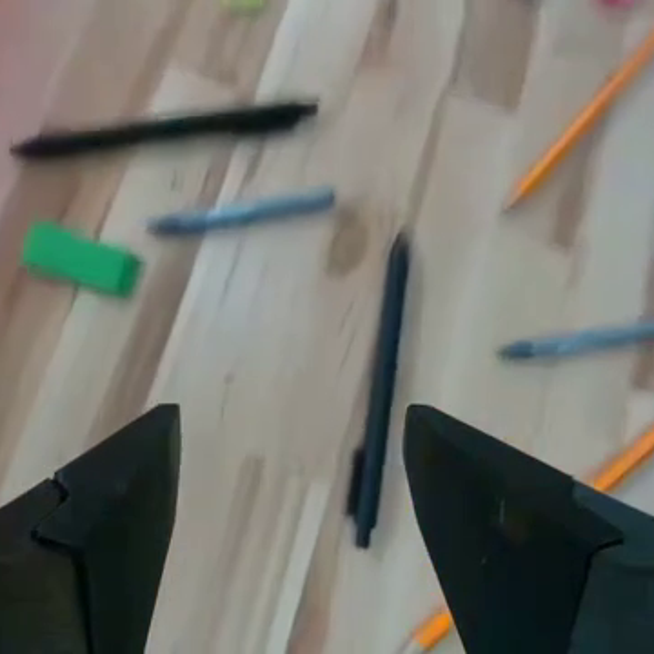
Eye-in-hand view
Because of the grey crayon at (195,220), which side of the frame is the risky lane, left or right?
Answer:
left
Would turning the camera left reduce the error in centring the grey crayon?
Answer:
yes
